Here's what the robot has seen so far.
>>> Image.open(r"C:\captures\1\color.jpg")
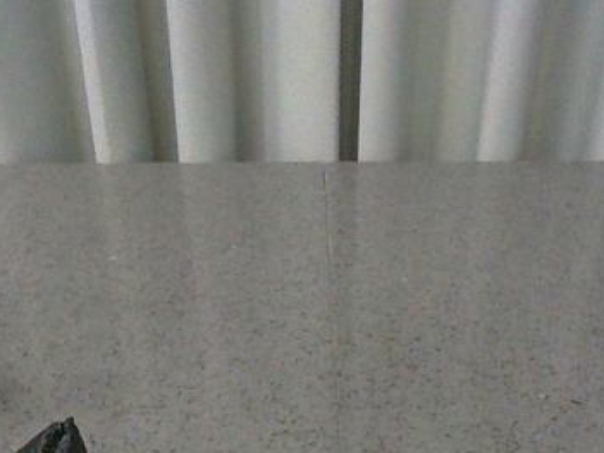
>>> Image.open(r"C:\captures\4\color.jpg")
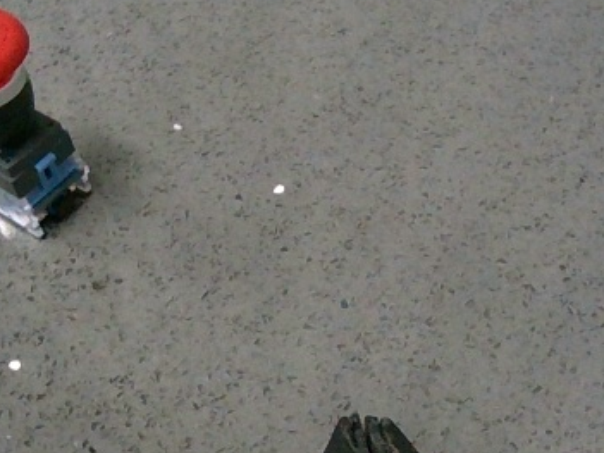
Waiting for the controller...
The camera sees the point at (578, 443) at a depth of 21.6 centimetres.
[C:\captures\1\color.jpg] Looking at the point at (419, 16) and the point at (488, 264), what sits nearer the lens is the point at (488, 264).
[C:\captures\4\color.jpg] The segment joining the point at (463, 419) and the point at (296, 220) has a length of 9.8 centimetres.
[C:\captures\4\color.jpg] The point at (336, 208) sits 27.4 centimetres from the camera.
